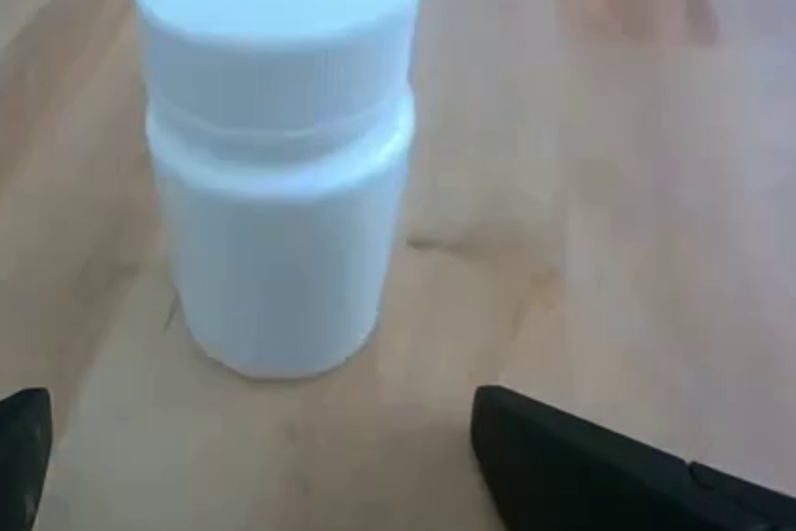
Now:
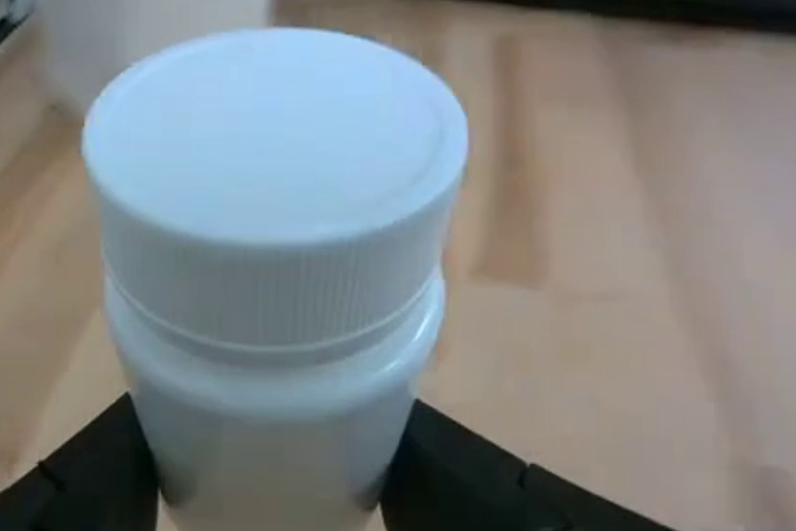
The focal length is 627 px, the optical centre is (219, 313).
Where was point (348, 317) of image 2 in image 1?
moved
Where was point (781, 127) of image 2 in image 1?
out of view
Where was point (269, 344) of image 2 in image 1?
moved
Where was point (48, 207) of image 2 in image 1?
out of view
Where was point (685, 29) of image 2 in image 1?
out of view
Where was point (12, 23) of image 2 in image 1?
out of view
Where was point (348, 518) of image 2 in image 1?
on the gripper
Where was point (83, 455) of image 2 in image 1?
on the gripper
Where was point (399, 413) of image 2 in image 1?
on the gripper
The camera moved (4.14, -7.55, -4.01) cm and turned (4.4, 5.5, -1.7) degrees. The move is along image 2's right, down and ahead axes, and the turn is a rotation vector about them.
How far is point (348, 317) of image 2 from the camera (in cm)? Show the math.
In image 1: it moved, so can't triangulate
Depth ≈ 5.4 cm
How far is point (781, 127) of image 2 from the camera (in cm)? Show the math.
In image 1: out of view, so can't triangulate
Depth ≈ 33.6 cm
